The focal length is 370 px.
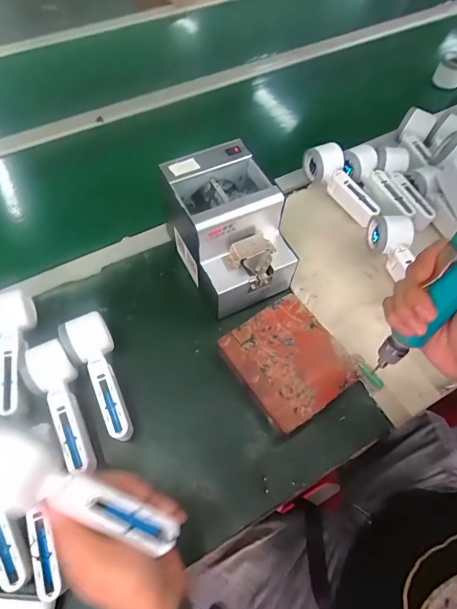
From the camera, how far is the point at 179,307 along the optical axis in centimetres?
54.2

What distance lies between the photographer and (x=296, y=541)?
53.9 centimetres

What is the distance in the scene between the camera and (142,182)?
1185mm

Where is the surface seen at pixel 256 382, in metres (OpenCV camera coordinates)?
(0.034, 0.095, 0.453)

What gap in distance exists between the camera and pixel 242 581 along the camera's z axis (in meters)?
0.498

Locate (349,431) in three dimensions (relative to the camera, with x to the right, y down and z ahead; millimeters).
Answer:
(153, 160, 469)

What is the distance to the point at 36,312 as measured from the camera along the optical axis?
517mm

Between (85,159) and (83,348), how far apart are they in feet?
2.854

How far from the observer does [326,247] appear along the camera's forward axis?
59.9 centimetres

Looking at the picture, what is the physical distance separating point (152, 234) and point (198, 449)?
1.093 ft

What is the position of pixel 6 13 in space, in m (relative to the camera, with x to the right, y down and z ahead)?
(-0.843, -1.104, 1.414)

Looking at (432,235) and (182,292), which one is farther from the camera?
(432,235)

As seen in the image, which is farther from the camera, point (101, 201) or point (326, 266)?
point (101, 201)

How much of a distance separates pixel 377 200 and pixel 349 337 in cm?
25.9

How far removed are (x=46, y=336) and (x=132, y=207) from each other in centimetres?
85.6

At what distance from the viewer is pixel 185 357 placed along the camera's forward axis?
0.512m

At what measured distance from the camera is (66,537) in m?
0.275

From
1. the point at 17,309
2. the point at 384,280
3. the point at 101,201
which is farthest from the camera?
the point at 101,201

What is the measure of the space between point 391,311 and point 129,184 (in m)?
1.053

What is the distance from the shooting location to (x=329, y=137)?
1404mm

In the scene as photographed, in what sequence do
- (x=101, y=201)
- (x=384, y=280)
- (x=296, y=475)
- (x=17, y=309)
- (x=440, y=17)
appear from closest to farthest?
1. (x=296, y=475)
2. (x=17, y=309)
3. (x=384, y=280)
4. (x=440, y=17)
5. (x=101, y=201)

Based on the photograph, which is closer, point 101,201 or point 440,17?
point 440,17

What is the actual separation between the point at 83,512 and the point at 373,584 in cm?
47.2
